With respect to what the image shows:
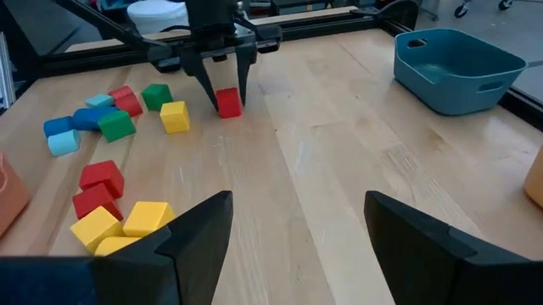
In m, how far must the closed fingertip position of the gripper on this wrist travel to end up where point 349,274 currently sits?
0.14

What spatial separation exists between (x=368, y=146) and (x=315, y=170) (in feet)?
0.24

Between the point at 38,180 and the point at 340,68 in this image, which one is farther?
the point at 340,68

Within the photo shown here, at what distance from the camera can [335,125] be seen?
0.36 meters

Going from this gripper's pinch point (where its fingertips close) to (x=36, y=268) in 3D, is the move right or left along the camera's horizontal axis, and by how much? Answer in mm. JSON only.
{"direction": "left", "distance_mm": 42}

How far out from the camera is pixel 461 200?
0.26 metres

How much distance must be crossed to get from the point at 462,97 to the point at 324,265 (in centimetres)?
26.7

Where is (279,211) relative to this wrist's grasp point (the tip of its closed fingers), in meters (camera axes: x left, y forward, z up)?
(0.005, 0.155, -0.037)

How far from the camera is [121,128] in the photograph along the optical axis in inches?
14.33

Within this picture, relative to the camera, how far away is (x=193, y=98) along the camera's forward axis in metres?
0.44

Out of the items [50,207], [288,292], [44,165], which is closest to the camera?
[288,292]

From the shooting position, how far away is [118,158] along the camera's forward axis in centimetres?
34.1

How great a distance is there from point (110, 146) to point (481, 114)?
481 mm

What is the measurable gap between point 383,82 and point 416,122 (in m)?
0.11

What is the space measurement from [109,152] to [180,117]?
10.0 cm

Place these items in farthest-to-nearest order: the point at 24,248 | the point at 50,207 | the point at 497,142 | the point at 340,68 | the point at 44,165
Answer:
the point at 340,68 → the point at 44,165 → the point at 497,142 → the point at 50,207 → the point at 24,248

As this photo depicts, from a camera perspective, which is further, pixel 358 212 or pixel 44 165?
pixel 44 165

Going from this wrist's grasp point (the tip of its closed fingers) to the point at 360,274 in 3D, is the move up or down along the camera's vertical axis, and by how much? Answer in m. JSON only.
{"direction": "down", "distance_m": 0.076}

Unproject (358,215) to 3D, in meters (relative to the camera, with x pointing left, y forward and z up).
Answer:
(-0.078, 0.254, -0.057)

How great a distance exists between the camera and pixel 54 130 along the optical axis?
1.192 feet

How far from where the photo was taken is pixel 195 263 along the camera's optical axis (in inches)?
2.77

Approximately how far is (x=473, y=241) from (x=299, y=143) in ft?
0.89

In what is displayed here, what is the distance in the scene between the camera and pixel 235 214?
0.869ft

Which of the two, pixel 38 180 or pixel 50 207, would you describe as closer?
pixel 50 207

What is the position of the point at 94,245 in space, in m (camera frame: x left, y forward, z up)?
(0.146, 0.223, -0.075)

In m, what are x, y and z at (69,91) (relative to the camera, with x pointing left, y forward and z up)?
(0.364, 0.486, 0.111)

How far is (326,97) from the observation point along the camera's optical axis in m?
0.41
